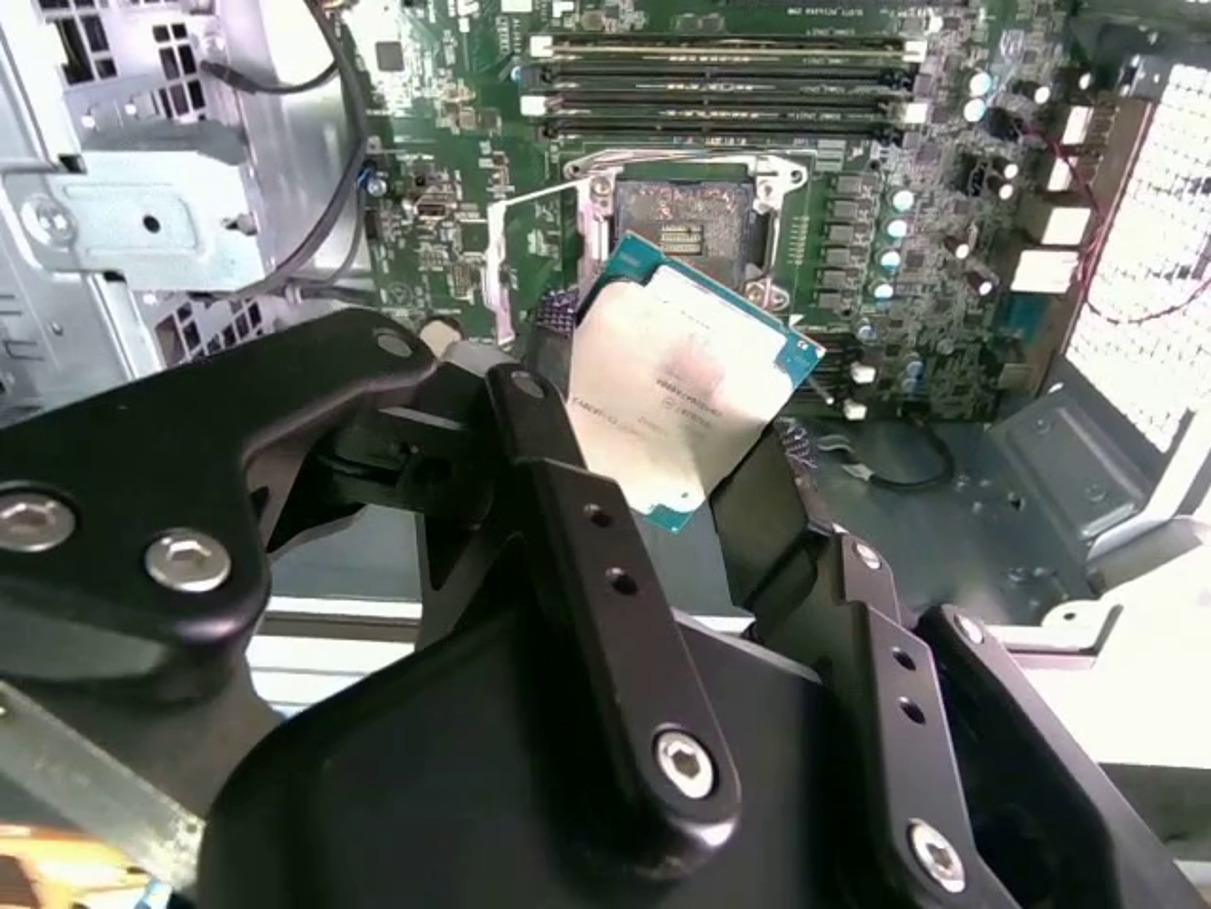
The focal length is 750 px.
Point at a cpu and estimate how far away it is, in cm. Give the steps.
Position in the image: (685, 391)
Edge pixels: (573, 332), (753, 444)
Size in the image = √((753 - 573)² + (444 - 332)²) = 212 px
Actual size ≈ 4.2 cm
Distance from the camera = focal length · actual size / size in the image = 750 · 4.2 / 212 = 14.9 cm
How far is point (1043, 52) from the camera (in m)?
0.285
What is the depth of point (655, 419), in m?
0.148
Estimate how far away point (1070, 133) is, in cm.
28.7
